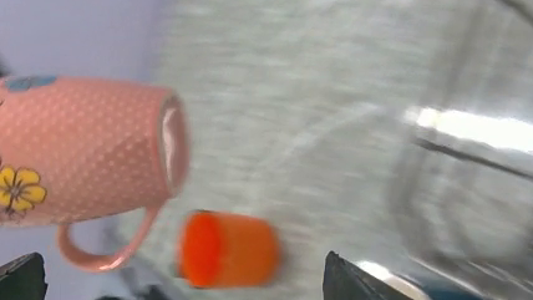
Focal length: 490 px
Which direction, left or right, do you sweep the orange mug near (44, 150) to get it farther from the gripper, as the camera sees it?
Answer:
left
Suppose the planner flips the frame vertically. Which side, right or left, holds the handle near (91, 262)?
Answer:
left
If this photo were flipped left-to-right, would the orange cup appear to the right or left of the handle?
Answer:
left
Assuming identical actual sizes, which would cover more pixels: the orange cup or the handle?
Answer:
the handle
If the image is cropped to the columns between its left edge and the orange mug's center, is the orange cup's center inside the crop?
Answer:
no
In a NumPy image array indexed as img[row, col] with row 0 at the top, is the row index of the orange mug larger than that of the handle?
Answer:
no
